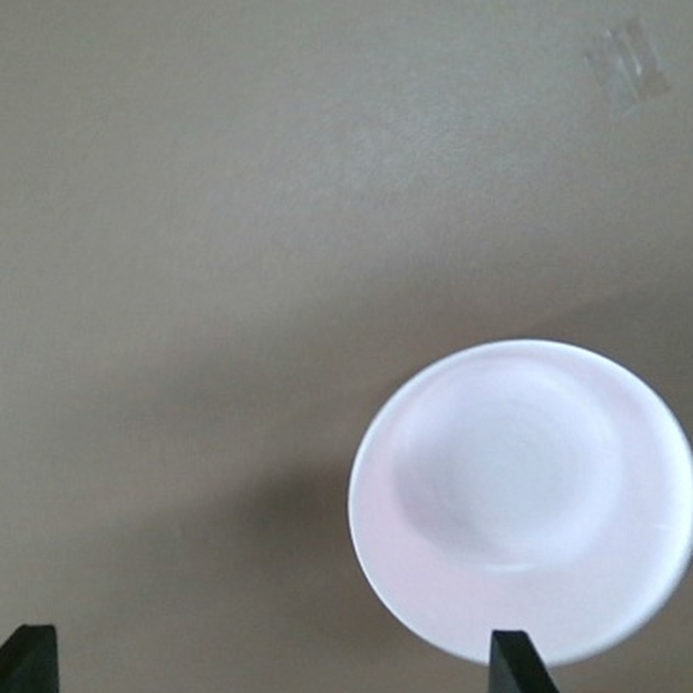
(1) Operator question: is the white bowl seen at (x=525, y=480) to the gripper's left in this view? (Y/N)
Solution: N
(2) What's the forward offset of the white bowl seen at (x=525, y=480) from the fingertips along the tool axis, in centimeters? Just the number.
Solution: 13.7
